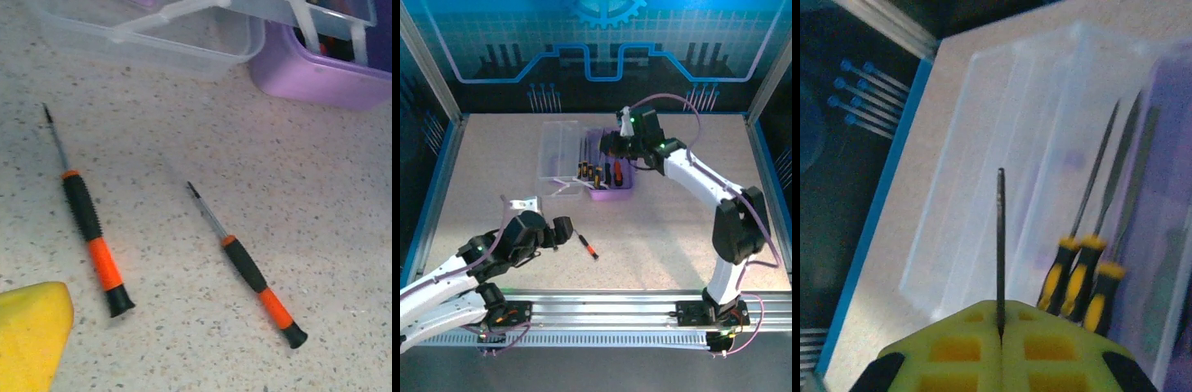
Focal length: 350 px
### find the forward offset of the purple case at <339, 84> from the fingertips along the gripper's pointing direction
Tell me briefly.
230 mm from the fingertips.

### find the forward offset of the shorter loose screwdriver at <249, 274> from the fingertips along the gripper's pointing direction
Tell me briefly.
126 mm from the fingertips.

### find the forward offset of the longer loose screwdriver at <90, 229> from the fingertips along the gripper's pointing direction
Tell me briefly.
109 mm from the fingertips.

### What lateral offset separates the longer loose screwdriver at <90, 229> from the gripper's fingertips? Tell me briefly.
That's 97 mm left.

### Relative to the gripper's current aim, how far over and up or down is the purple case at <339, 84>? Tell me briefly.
The move is 77 mm right and 7 mm up.

